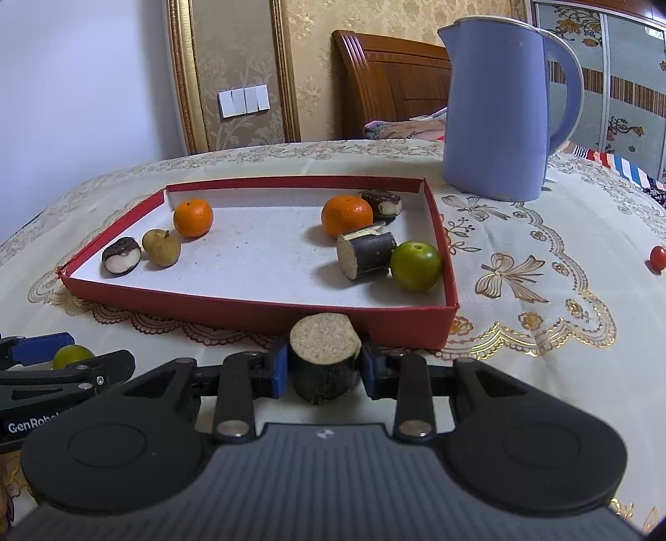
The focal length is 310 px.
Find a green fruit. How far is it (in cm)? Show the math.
Position in the image: (415, 265)
Endpoints: (415, 241), (415, 293)
Span in the image = 293 − 241 = 52 px
True span ≈ 3.3 cm
Depth = focal length × true span / span in the image = 310 × 3.3 / 52 = 19.7 cm
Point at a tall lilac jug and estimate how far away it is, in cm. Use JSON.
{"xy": [499, 112], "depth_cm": 28.6}
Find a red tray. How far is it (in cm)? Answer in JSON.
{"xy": [249, 306], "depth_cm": 16.2}
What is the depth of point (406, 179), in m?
0.295
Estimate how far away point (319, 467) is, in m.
0.047
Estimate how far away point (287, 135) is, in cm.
105.3
